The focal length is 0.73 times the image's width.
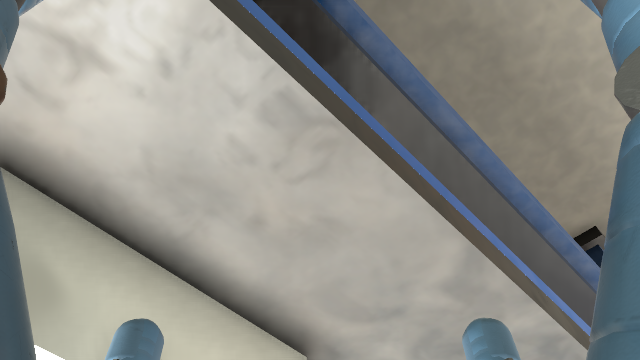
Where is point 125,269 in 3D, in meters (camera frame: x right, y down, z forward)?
(-0.114, 0.052, 0.276)

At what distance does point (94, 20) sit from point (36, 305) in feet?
0.449

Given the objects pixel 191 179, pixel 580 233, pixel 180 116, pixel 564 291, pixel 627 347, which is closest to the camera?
pixel 627 347

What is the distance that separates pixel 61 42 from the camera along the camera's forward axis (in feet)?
0.715

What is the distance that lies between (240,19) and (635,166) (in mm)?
189

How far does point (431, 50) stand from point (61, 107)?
0.963m

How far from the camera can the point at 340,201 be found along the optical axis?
0.267 m

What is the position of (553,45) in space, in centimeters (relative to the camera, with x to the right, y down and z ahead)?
(52.9, -30.5, 107.0)

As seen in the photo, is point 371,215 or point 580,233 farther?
point 580,233

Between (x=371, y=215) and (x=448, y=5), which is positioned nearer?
(x=371, y=215)

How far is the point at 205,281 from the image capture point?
30.4 centimetres

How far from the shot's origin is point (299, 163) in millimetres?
253

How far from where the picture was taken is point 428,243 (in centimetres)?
28.3

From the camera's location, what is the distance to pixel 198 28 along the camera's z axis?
0.701 ft

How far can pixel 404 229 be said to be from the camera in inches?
10.93

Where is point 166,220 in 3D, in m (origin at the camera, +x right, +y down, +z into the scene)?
(-0.090, 0.024, 0.276)

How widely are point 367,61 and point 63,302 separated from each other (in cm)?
59.2

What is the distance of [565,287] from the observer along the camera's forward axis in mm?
1007

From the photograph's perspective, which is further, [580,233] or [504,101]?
[580,233]

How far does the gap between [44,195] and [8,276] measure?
23.5cm

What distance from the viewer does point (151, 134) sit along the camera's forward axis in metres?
0.244

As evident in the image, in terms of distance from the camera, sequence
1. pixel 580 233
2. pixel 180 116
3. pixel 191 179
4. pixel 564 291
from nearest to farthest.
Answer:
pixel 180 116, pixel 191 179, pixel 564 291, pixel 580 233

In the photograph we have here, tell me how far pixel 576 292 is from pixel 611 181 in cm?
42.3
